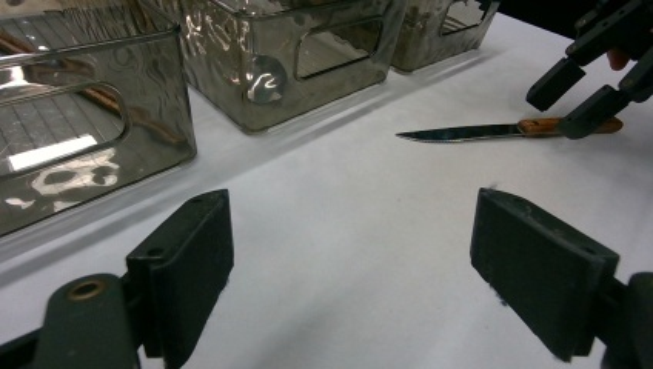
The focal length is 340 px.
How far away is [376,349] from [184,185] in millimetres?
130

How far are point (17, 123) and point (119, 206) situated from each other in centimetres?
9.7

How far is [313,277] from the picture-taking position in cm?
15.6

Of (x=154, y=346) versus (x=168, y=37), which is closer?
(x=154, y=346)

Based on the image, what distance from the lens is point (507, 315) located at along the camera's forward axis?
0.508 feet

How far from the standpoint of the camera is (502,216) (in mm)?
86

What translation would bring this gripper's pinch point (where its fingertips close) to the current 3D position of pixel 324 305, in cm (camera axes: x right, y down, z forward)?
(-1.1, 4.6, 3.3)

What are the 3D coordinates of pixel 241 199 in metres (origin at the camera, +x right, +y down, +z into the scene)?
(-0.047, 0.008, 0.184)

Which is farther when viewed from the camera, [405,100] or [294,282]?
[405,100]

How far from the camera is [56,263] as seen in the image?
0.472 feet

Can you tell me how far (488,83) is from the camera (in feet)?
1.081

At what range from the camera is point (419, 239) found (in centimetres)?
18.0

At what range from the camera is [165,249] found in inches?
2.52

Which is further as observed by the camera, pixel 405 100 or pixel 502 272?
pixel 405 100

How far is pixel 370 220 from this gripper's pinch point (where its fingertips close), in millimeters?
74

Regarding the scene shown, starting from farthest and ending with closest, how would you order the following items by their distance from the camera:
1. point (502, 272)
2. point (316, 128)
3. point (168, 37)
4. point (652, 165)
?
point (652, 165)
point (316, 128)
point (168, 37)
point (502, 272)

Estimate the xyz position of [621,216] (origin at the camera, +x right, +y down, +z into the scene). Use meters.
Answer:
(0.192, 0.020, 0.216)

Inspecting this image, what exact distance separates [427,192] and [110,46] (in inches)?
6.97

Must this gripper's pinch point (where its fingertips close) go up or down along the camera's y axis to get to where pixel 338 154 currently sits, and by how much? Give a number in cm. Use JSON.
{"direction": "up", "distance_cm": 2.8}

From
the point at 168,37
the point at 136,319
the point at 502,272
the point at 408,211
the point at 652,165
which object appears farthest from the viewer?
the point at 652,165

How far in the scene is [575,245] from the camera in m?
0.068

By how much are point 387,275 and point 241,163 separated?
0.355 ft

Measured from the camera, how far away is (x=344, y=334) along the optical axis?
13.9 centimetres

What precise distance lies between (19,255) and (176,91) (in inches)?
3.92

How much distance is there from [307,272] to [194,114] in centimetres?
14.4

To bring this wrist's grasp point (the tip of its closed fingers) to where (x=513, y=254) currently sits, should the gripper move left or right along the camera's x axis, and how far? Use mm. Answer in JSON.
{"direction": "right", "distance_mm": 37}

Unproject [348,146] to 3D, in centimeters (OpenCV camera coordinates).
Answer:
(1.5, -2.6, 22.9)
